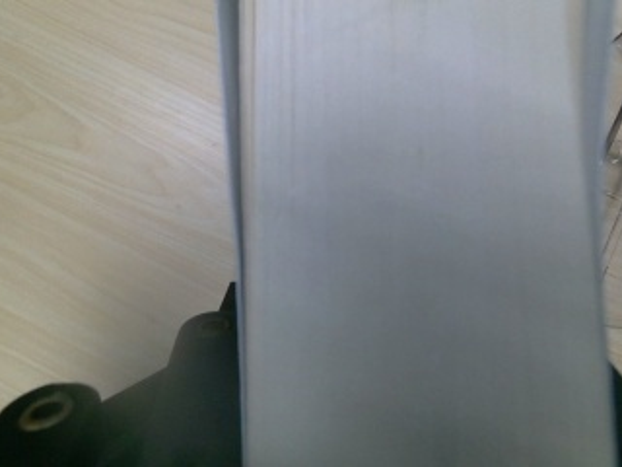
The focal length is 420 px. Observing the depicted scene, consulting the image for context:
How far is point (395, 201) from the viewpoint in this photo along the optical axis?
2.52 inches

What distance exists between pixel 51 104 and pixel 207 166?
5.53 inches

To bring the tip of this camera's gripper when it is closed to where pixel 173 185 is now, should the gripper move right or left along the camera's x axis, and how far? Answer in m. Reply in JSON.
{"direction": "left", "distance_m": 0.116}

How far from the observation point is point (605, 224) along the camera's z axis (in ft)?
1.015

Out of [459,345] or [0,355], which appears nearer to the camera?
[459,345]

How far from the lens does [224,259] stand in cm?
31.6

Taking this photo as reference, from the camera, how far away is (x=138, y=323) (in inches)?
12.36

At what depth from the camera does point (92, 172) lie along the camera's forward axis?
1.089ft

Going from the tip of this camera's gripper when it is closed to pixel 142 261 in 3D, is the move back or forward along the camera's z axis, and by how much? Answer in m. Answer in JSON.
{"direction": "forward", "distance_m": 0.208}

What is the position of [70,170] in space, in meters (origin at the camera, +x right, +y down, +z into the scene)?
(-0.188, -0.050, 0.333)

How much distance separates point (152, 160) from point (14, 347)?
0.173m

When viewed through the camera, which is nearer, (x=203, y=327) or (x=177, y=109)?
(x=203, y=327)

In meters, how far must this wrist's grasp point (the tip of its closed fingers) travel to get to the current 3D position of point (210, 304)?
0.222

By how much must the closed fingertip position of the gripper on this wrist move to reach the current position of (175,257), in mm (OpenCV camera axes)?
(-112, 12, 207)

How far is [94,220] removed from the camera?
1.070ft

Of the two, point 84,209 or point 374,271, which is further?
point 84,209

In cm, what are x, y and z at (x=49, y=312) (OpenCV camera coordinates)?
(-19.6, 5.9, 31.9)

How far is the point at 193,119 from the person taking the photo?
333 millimetres

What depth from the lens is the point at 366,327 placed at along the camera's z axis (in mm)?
63

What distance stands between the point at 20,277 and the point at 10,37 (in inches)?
7.85

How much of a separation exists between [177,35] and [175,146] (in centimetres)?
9.4

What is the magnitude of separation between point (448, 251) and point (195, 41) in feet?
1.119

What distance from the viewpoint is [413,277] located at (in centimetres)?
6.3

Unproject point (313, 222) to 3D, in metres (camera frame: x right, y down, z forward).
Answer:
(0.000, -0.002, 0.064)

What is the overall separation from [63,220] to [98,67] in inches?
5.03
